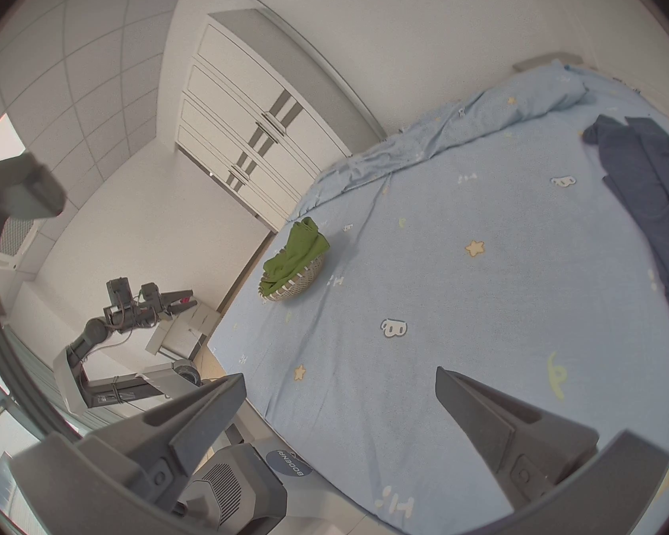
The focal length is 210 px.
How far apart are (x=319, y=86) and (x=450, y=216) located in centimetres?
152.4

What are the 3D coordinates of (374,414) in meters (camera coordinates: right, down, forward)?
(0.059, 0.212, 0.255)

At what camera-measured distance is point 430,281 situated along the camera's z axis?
0.344m

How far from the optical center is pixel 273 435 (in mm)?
328

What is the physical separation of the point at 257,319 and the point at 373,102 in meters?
1.774

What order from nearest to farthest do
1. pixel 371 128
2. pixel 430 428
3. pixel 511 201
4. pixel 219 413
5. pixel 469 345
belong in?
1. pixel 219 413
2. pixel 430 428
3. pixel 469 345
4. pixel 511 201
5. pixel 371 128

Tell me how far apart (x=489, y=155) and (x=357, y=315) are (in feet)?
1.769

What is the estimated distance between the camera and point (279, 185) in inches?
76.13

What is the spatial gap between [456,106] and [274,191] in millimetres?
1819

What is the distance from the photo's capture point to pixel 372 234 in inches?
22.50

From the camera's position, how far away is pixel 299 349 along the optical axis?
0.465 metres

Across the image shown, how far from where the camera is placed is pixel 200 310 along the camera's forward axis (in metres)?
2.796

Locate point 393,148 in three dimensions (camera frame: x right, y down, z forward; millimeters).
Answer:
(238, -487, 760)

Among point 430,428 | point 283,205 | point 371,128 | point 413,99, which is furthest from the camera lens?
point 283,205

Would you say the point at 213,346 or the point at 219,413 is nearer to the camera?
the point at 219,413

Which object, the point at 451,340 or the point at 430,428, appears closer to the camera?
the point at 430,428

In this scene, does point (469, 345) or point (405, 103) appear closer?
point (469, 345)

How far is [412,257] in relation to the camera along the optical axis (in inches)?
16.14

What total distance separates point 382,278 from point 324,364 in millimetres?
214

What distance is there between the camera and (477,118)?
0.491 meters

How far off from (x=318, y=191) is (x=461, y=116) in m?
0.790

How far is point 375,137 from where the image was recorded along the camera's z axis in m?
1.584

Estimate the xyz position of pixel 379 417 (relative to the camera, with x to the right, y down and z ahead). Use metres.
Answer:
(0.065, 0.212, 0.246)
